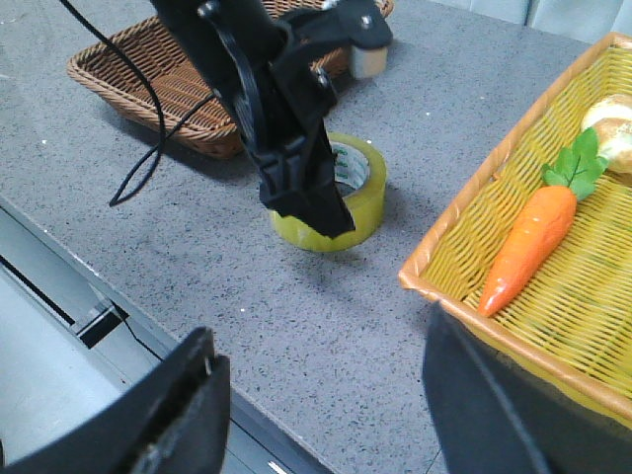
(1) How far is the brown basket at (209, 132) from where the fingertips are?
Solution: Approximately 0.364 meters.
(2) How far is the toy carrot from where the fingertips are?
Solution: Approximately 0.325 meters.
(3) How far is the yellow woven basket at (565, 330) from where the fingertips are?
Solution: Approximately 0.310 meters.
(4) How far is the tape from where the fingertips are?
Solution: Approximately 0.348 meters.
